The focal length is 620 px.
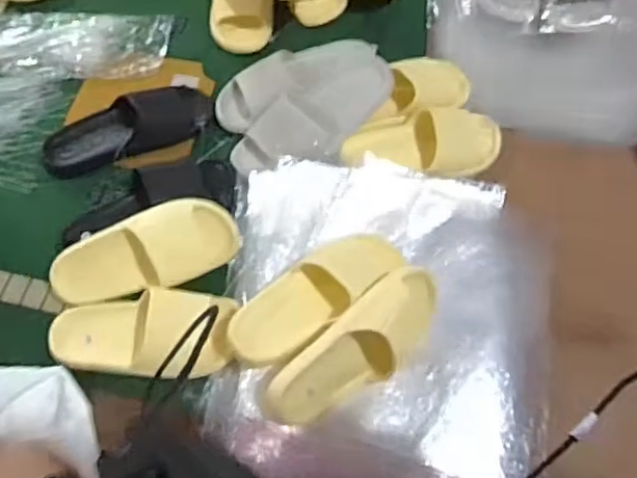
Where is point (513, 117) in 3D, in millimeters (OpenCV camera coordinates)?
(300, -187, 975)

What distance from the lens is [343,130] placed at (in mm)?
868

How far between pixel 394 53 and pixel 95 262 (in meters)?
0.587

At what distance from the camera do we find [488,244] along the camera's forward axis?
0.827m

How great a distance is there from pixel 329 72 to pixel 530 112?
32.6 centimetres

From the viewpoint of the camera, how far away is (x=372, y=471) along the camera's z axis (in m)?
0.716

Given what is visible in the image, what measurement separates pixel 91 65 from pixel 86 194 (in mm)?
230

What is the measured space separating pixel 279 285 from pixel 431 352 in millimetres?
206

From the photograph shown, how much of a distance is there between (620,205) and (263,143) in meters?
0.503

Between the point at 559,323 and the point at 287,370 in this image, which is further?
the point at 559,323

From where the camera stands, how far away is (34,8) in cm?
102.1

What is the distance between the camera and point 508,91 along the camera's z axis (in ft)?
3.179

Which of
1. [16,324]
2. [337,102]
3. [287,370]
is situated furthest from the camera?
[337,102]

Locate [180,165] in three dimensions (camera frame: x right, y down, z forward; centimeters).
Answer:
(-19.4, -10.2, 86.0)

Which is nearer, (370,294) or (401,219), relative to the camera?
(370,294)

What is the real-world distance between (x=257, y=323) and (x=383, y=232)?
21.4 cm

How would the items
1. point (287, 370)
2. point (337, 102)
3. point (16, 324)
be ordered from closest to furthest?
point (287, 370) → point (16, 324) → point (337, 102)

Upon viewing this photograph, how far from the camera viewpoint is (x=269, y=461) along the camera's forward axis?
70.6cm

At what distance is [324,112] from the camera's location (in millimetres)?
872

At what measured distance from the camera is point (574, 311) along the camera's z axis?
2.981ft

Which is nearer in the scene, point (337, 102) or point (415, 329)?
point (415, 329)

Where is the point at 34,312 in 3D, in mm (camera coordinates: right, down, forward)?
(-371, 96, 794)

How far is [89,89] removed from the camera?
3.152 ft
